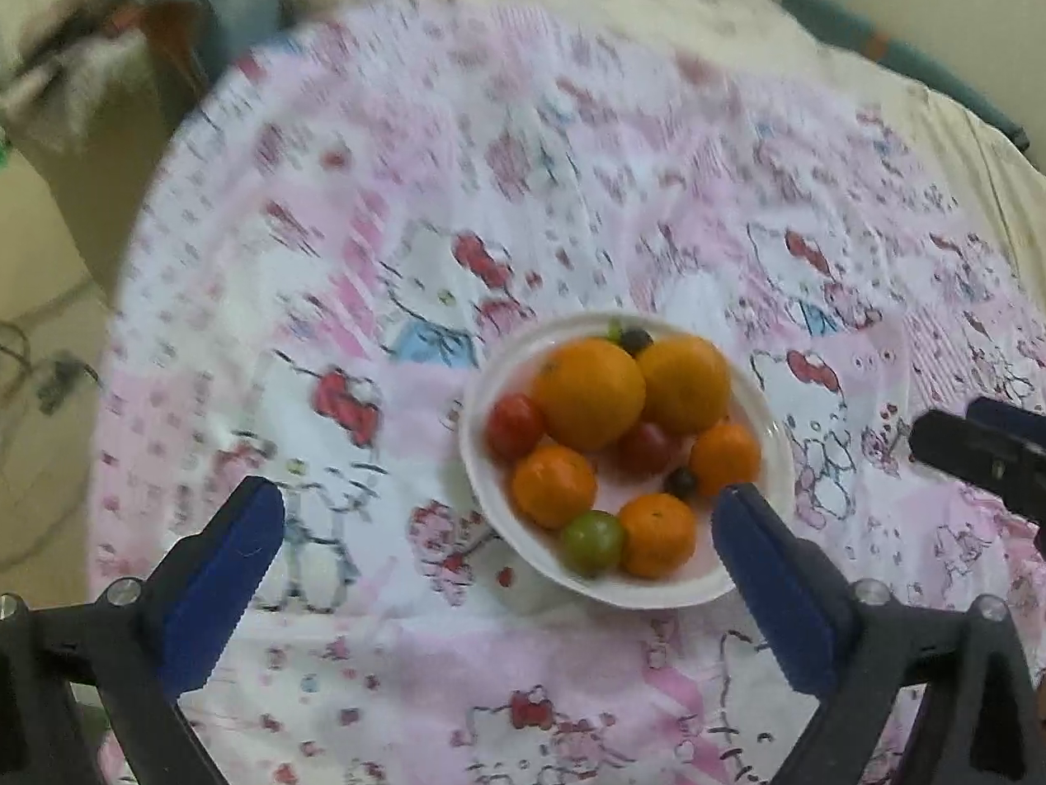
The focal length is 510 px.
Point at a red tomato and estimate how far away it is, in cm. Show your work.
Position in the image: (514, 432)
Edges: (490, 449), (535, 404)
Size in the image = √((535 - 490)² + (449 - 404)²) = 64 px
Actual size ≈ 3.3 cm
Depth = focal length × actual size / size in the image = 510 × 3.3 / 64 = 26.3 cm
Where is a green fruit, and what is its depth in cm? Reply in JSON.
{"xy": [591, 540], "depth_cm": 21.9}
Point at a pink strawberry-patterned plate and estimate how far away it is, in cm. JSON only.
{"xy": [701, 581], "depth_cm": 21.8}
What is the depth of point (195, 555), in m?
0.07
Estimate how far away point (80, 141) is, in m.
0.48
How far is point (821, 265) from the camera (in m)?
0.42
